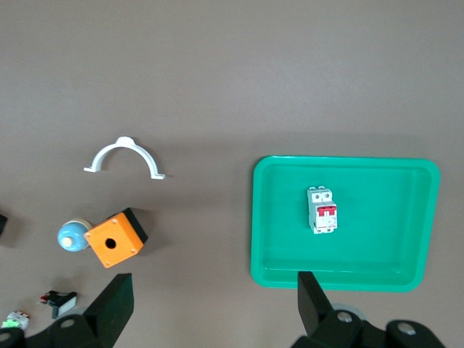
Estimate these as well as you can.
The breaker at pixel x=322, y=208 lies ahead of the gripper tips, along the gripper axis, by 31 cm.
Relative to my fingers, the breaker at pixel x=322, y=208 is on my right.
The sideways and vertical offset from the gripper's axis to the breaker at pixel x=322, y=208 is 16 cm right and 3 cm down.
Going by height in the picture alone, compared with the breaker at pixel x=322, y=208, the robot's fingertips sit lower.
